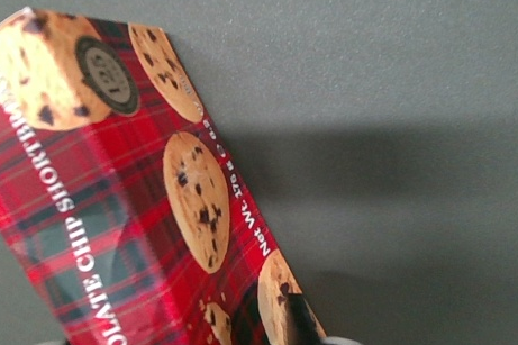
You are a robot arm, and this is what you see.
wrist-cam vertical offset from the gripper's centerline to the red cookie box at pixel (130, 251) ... Up: 41 mm
